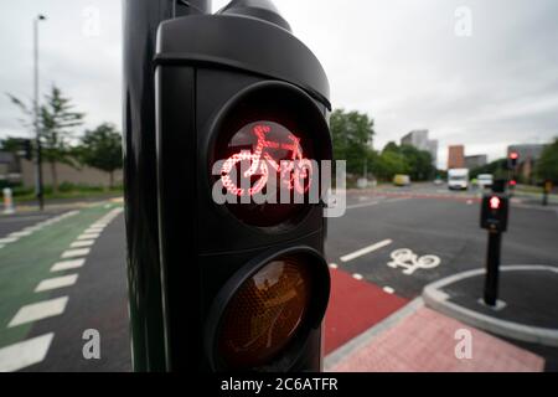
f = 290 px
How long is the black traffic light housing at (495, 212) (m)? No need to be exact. around 0.4 meters
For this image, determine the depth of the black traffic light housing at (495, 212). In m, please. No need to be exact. Somewhere near 2.8 meters.
